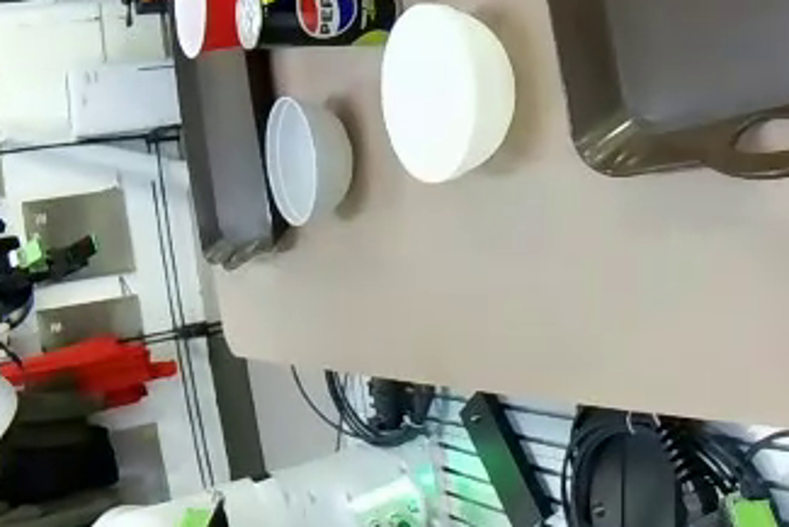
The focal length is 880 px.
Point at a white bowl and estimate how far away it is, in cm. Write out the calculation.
Location: (445, 91)
Endpoints: (449, 8), (449, 180)
Apparent span = 180 − 8 = 172 px
Real span ≈ 10.9 cm
Depth = focal length × real span / apparent span = 880 × 10.9 / 172 = 55.8 cm
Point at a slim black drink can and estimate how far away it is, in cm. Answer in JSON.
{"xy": [285, 13], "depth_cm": 59.7}
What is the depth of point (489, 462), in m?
0.882
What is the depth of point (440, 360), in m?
0.675
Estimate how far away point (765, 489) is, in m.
0.597
